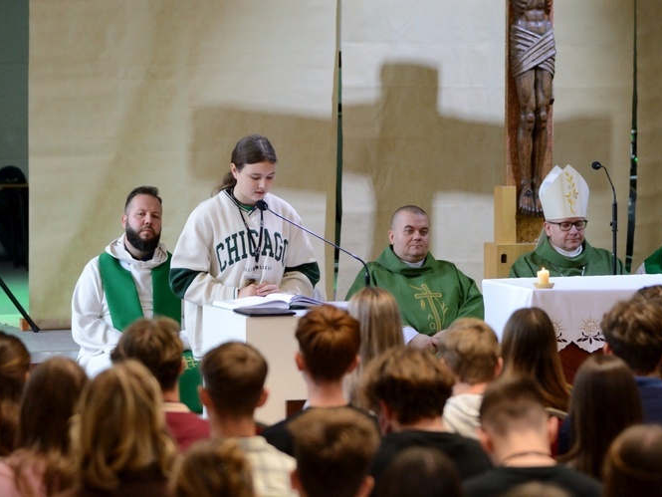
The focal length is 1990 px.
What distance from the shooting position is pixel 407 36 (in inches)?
555

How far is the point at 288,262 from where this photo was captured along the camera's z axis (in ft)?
33.5

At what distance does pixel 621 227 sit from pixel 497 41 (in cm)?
179

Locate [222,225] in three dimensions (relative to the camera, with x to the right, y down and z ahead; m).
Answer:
(-0.54, -0.11, 9.84)

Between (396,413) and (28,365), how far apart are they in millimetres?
1177

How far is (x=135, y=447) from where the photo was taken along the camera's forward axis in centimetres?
385

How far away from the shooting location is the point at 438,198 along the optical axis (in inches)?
567

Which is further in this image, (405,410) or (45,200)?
(45,200)

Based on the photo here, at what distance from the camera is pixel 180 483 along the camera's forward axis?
10.8ft

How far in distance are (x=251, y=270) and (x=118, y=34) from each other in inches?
144

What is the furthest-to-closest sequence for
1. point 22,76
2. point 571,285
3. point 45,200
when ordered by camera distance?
point 22,76
point 45,200
point 571,285

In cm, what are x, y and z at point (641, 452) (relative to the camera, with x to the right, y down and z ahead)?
(56, 37, 356)

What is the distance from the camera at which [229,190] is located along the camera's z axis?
10073mm

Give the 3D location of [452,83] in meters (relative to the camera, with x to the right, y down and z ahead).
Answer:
(0.87, -1.19, 14.30)

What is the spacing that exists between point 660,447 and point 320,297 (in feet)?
22.8

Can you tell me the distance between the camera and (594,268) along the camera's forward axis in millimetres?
11557

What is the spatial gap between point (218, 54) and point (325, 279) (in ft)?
5.73

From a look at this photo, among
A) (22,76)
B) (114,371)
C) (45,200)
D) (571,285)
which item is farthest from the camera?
(22,76)

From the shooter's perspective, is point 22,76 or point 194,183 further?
point 22,76

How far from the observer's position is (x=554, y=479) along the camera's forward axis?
411cm

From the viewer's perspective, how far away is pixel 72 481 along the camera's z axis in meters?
4.18

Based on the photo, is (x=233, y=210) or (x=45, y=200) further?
(x=45, y=200)

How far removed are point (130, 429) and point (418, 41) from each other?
412 inches
